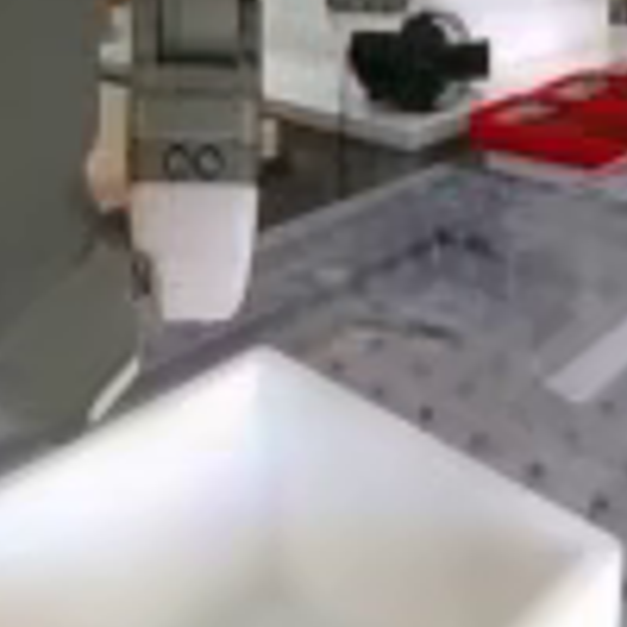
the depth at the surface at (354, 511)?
About 8.1 inches.

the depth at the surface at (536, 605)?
About 6.2 inches.

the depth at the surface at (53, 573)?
About 7.8 inches.

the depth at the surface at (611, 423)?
About 12.6 inches.

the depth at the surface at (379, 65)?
About 40.3 inches.

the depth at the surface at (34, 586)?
About 7.7 inches.

